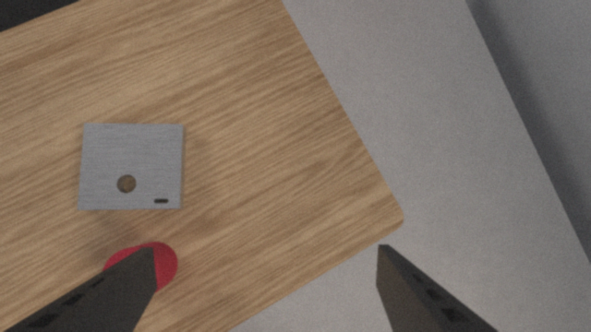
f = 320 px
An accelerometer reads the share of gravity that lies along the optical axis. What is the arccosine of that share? about 10°
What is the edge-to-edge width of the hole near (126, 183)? about 0.7 in
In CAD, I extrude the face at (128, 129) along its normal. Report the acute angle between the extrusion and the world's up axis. about 0°
